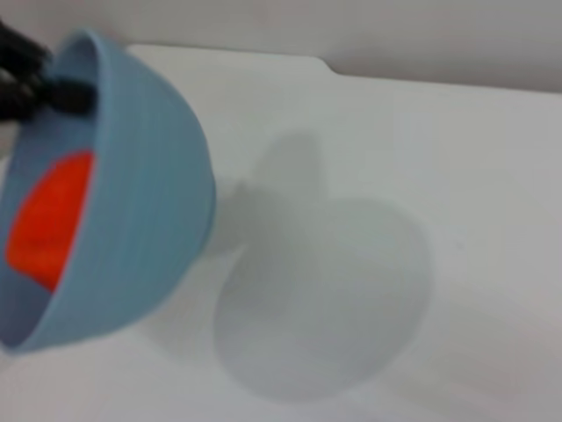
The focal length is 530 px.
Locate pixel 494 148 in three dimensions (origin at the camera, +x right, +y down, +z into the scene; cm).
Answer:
(14.1, -4.4, 36.4)

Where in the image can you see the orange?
[48, 221]

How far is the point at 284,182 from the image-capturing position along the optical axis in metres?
0.433

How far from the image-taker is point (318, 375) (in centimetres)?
30.7

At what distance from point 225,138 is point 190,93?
0.121m

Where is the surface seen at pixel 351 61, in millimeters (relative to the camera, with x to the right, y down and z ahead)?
(62, -144, 511)

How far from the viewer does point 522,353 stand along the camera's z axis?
0.269m

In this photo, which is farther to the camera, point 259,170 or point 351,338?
point 259,170

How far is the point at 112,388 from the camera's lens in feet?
1.201

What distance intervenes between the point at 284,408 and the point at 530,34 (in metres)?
0.309

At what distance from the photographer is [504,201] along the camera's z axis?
33.2cm

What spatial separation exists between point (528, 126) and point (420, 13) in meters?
0.129

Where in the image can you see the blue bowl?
(150, 202)

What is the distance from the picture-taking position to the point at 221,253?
0.410 m

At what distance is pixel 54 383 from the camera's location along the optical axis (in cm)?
39.2

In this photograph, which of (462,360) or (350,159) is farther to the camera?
(350,159)

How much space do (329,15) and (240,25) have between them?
12.9cm

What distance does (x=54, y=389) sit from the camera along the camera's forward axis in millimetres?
389
